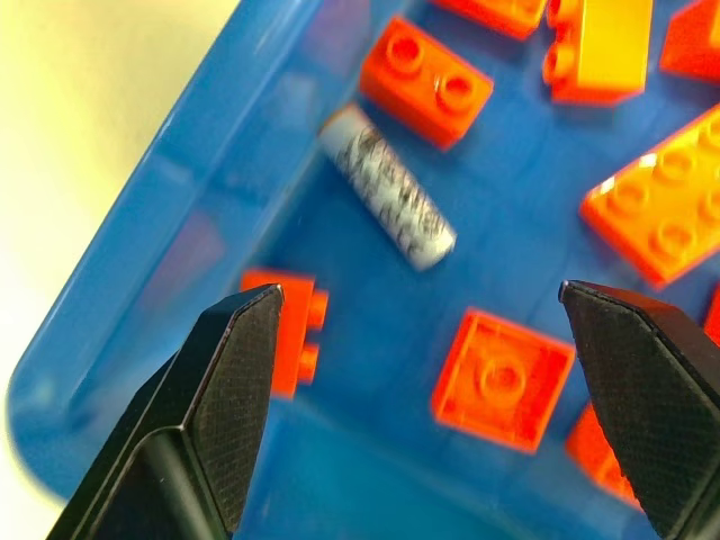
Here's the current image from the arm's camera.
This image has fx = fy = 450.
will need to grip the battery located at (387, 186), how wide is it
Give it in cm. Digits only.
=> 1.5
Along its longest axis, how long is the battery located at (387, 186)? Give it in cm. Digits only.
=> 5.0
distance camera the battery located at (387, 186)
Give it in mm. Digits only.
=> 122
